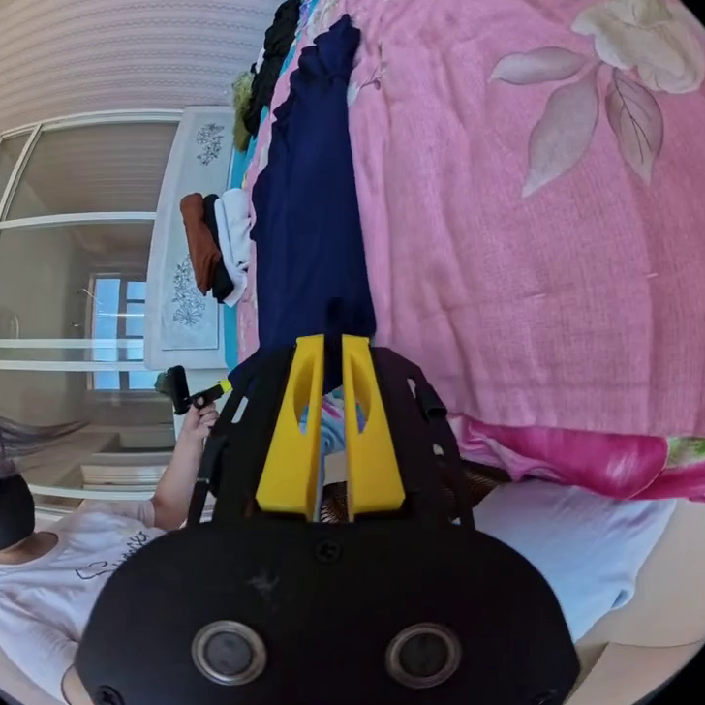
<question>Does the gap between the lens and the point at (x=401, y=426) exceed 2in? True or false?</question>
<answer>true</answer>
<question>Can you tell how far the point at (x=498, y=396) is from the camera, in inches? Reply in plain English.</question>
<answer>The range from the camera to the point at (x=498, y=396) is 4.8in.</answer>
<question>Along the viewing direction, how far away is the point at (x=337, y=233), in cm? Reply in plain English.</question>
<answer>In camera coordinates, the point at (x=337, y=233) has a depth of 24.5cm.</answer>
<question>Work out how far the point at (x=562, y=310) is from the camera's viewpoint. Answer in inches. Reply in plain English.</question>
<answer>From the lens, the point at (x=562, y=310) is about 3.4in away.</answer>
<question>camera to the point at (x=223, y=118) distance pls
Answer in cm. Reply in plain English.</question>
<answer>The camera is separated from the point at (x=223, y=118) by 128.7cm.</answer>
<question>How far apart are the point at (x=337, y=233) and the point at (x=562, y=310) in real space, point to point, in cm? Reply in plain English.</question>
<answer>The real-world distance between the point at (x=337, y=233) and the point at (x=562, y=310) is approximately 20.9cm.</answer>
